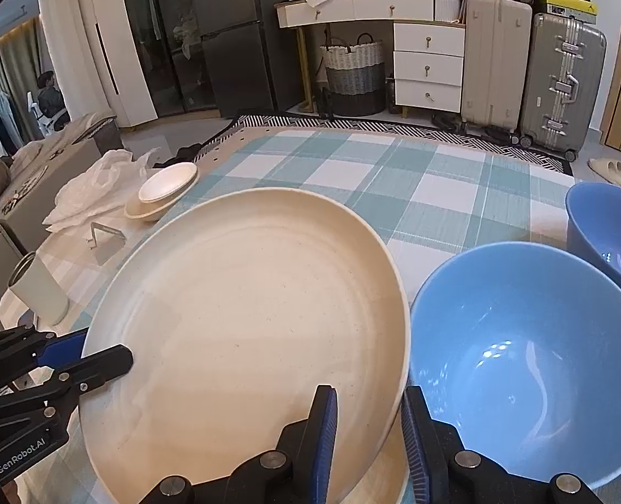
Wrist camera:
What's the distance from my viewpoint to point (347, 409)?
Estimated at 13.9 centimetres.

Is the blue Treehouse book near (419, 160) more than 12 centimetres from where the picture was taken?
I can't find the blue Treehouse book in this picture.

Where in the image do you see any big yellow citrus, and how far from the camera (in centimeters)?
I don't see any big yellow citrus in this image.

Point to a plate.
(243, 330)

